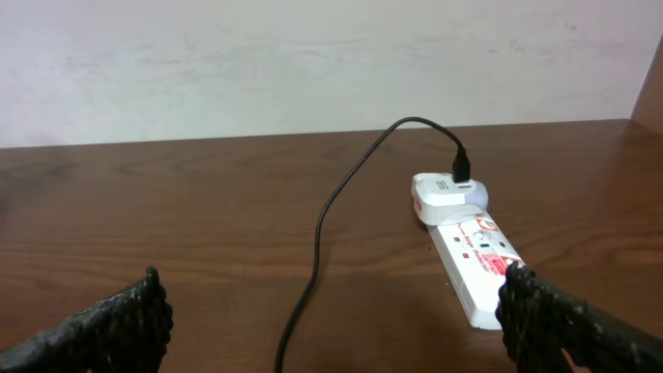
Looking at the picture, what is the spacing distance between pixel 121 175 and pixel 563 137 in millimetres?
711

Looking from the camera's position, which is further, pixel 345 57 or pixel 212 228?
pixel 345 57

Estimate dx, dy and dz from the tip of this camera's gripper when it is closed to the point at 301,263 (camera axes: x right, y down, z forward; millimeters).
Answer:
(-26, 43, 239)

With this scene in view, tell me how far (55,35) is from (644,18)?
92.7 centimetres

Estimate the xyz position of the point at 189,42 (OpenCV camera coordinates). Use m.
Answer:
(-0.221, -0.225, 0.530)

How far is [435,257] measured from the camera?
332 millimetres

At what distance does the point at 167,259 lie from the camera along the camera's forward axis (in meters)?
0.348

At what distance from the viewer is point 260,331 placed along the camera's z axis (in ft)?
0.890

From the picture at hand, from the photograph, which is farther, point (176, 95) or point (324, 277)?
point (176, 95)

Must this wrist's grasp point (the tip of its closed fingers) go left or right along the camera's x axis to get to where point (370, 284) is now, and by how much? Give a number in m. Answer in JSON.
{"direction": "right", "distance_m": 0.039}

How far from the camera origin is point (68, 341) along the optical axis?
0.214 feet

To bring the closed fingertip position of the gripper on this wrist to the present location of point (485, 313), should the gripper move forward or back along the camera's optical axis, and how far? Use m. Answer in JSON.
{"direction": "forward", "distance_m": 0.159}

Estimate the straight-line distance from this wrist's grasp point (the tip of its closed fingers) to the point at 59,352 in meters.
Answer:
0.060

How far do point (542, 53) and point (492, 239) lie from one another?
0.412 meters

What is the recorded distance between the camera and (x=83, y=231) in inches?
15.59

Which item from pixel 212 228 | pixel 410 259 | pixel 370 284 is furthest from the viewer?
pixel 212 228

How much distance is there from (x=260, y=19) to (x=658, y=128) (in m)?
0.679

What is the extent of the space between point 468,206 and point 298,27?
380 mm

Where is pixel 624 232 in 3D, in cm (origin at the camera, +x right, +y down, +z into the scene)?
(31.0, 5.0, 34.9)

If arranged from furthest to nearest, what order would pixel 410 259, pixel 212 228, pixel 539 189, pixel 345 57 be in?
pixel 345 57
pixel 539 189
pixel 212 228
pixel 410 259

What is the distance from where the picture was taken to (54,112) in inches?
22.89

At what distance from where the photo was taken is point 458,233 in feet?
1.051

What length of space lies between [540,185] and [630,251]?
0.126 m

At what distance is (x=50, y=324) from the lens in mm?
287

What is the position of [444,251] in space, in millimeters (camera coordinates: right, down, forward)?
(109, 62, 315)

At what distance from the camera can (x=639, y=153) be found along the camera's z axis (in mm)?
496

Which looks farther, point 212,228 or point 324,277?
point 212,228
